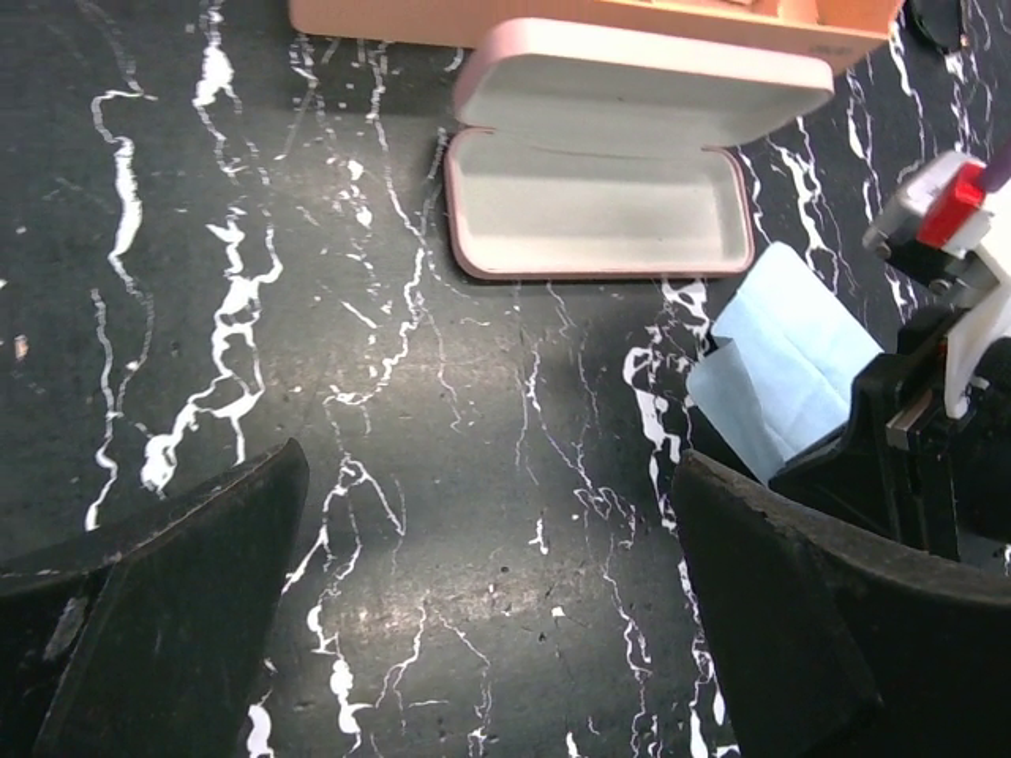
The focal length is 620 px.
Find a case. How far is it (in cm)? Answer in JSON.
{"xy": [588, 172], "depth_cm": 31.2}
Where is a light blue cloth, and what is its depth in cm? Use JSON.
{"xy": [774, 386], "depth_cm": 33.8}
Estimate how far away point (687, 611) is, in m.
0.30
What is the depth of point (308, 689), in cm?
24.0
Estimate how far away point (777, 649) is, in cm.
9.4
